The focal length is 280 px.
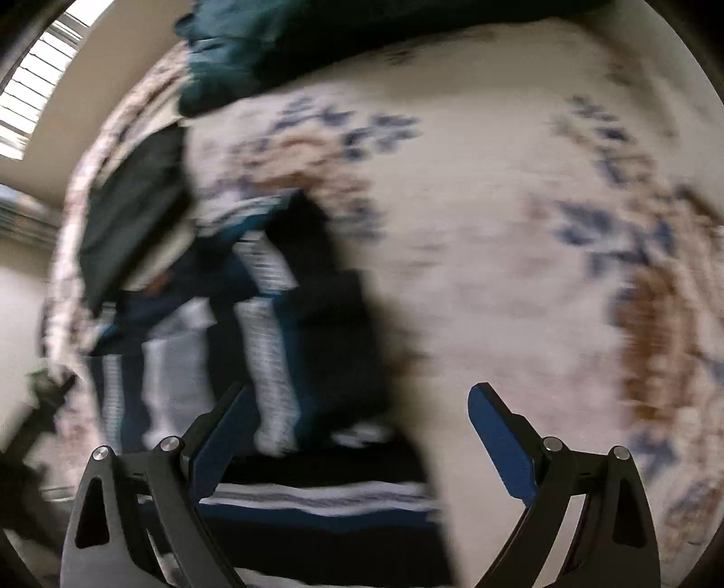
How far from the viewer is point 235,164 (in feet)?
0.956

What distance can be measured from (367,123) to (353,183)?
0.080 m

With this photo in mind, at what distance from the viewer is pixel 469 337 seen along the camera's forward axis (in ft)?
0.600

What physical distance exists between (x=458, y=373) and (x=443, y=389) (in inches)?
0.59

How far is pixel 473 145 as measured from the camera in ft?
0.672

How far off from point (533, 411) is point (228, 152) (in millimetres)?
430

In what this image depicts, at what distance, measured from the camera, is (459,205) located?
198 millimetres

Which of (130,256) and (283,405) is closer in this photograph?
(283,405)

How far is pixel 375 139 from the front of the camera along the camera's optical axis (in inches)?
8.97

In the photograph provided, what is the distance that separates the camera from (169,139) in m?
0.317

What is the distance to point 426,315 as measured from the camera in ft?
0.633

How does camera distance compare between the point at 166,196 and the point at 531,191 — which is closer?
the point at 531,191

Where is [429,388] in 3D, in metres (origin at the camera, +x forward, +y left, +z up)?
(0.185, -0.048, -0.057)

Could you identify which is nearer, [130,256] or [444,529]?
[444,529]

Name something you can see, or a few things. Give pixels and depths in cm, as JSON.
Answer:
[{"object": "floral bedspread", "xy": [475, 226], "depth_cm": 19.2}]

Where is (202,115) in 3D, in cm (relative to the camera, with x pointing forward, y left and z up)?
(33.7, 26.9, 32.5)

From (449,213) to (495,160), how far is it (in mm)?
73

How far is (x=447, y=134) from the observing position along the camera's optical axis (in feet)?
0.700
